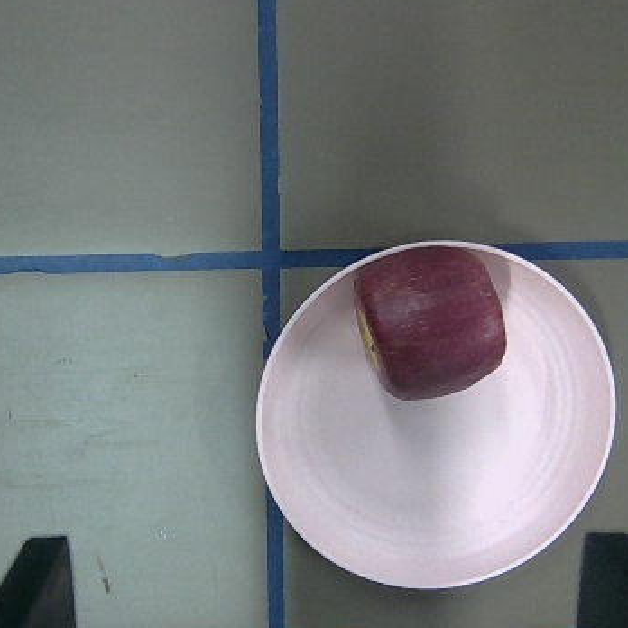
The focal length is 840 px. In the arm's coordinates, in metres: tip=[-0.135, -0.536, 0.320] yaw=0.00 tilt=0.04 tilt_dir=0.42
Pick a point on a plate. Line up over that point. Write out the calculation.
Plate: pixel (435, 493)
Where the gripper would land: (274, 313)
Offset right in the picture ≈ 0.093 m
Offset up in the picture ≈ -0.109 m
Picture right, in the arm's axes = (cos(yaw), sin(yaw)) = (cos(0.00), sin(0.00)) = (1.000, 0.000)
Picture up, in the arm's axes = (-sin(yaw), cos(yaw)) = (0.000, 1.000)
Move = offset right · picture right + offset up · picture up = 0.093 · (1.000, 0.000) + (-0.109) · (0.000, 1.000) = (0.093, -0.109) m
New position = tip + move = (-0.135, -0.536) + (0.093, -0.109) = (-0.042, -0.645) m
Length of the move = √(0.093² + (-0.109)²) = 0.143 m
Lined up before the move (within 0.02 m)? 0.143 ≥ 0.02, so no
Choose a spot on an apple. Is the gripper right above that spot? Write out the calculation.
Apple: pixel (426, 304)
Where the gripper would land: (274, 313)
Offset right in the picture ≈ 0.070 m
Offset up in the picture ≈ 0.014 m
Picture right, in the arm's axes = (cos(yaw), sin(yaw)) = (cos(0.00), sin(0.00)) = (1.000, 0.000)
Picture up, in the arm's axes = (-sin(yaw), cos(yaw)) = (0.000, 1.000)
Move = offset right · picture right + offset up · picture up = 0.070 · (1.000, 0.000) + 0.014 · (0.000, 1.000) = (0.070, 0.014) m
New position = tip + move = (-0.135, -0.536) + (0.070, 0.014) = (-0.065, -0.522) m
Length of the move = √(0.070² + 0.014²) = 0.071 m
Lined up (within 0.02 m)? 0.071 ≥ 0.02, so no
